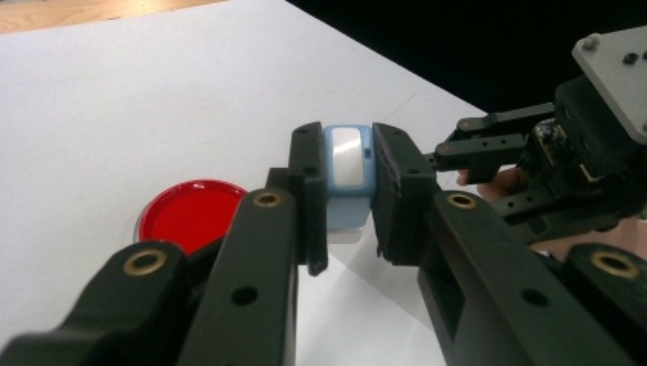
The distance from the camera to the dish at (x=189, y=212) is 206 mm.
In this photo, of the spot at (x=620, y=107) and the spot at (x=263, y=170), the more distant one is the spot at (x=263, y=170).
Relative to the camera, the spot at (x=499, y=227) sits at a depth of 69 mm.
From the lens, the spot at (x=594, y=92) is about 153 mm away.
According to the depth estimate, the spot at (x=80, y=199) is 206 mm from the camera.
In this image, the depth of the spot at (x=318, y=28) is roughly 534 mm.
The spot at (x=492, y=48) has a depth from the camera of 596 mm.
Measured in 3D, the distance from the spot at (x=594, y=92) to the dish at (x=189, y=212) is 224 mm.
